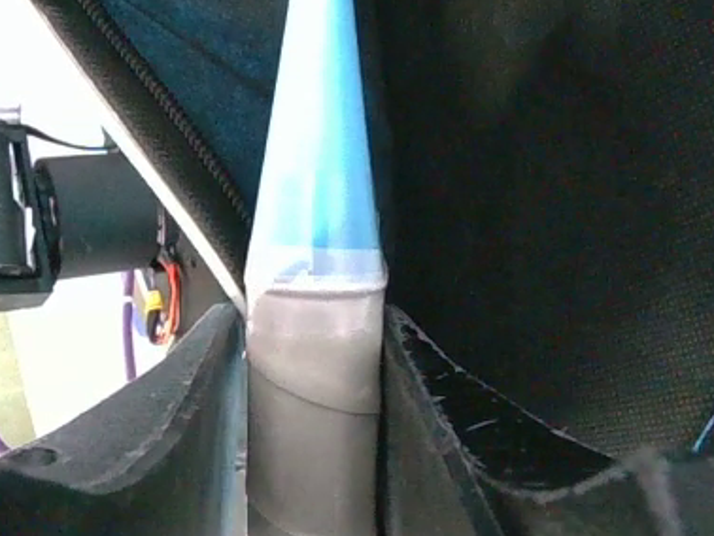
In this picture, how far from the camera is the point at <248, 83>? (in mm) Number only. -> 160
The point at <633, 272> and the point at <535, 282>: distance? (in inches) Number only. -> 1.1
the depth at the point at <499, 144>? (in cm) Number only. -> 18.9
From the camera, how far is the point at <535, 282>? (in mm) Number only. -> 187
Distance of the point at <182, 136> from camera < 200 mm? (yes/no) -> Yes.
